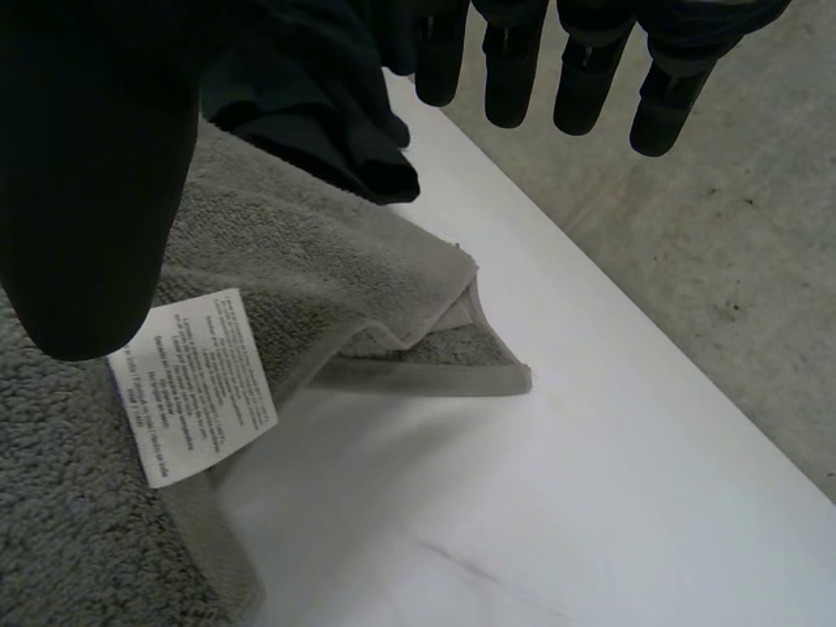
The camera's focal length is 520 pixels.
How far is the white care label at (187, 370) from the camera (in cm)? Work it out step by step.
Actual span ≈ 4.5 cm
Edge pixels: (167, 306), (217, 461)
Apparent span = √((217 - 167)² + (461 - 306)²) = 163 px
Depth = focal length · actual span / apparent span = 520 · 4.5 / 163 = 14.4 cm
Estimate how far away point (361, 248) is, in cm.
26.9
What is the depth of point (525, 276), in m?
0.490
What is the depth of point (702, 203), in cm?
59.5
